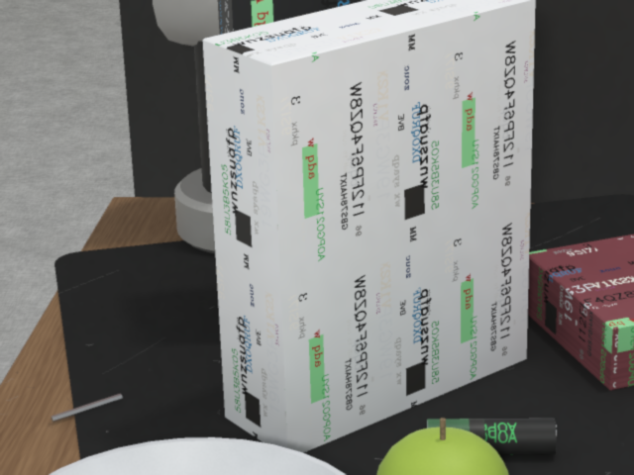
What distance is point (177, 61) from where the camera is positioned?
1.240m

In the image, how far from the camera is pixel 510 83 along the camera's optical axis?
2.765 feet

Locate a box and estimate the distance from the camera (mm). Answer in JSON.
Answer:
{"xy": [369, 209], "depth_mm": 808}

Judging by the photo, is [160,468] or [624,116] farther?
[624,116]

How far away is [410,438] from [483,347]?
6.63 inches

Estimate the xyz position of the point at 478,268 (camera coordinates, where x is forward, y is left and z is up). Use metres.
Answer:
(0.871, -0.087, -0.017)

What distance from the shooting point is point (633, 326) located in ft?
2.858

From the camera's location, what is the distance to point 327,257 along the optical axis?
2.625 ft

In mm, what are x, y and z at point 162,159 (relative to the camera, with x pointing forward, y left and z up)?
(1274, 121, 61)

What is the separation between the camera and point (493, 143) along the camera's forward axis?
2.784ft

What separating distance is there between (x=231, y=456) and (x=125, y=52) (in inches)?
21.49

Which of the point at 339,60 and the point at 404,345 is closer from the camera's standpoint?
the point at 339,60

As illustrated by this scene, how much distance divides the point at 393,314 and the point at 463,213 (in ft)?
0.213

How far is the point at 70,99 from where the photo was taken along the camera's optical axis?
3414 millimetres

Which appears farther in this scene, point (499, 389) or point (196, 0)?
point (196, 0)

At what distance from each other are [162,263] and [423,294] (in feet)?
0.850

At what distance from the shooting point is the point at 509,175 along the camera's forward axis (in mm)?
863

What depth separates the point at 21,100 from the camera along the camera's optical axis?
11.214 feet
